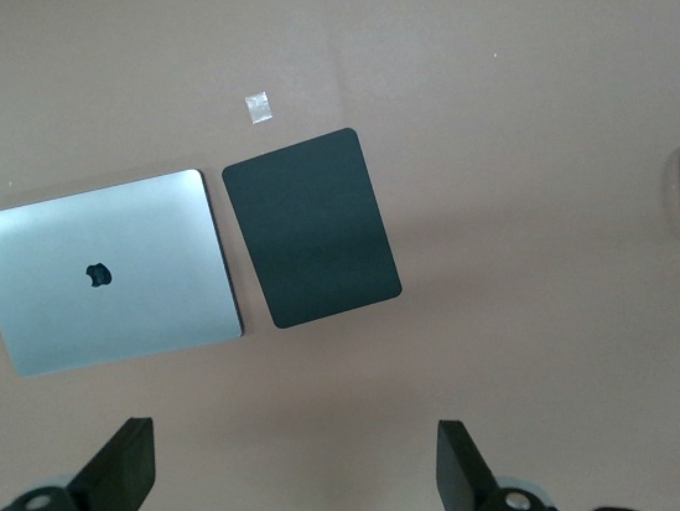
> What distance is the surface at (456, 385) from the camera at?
About 60.9 cm.
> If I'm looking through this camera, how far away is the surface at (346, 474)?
Estimated at 64.1 cm.
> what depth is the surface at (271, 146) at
Roughly 54.6 cm from the viewpoint.
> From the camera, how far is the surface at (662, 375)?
Roughly 60.0 cm from the viewpoint.
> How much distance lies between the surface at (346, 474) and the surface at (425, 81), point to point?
It comes to 50.4 cm.
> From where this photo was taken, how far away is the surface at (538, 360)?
Depth: 59.9 cm.
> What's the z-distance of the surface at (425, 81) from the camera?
Close to 52.7 cm.
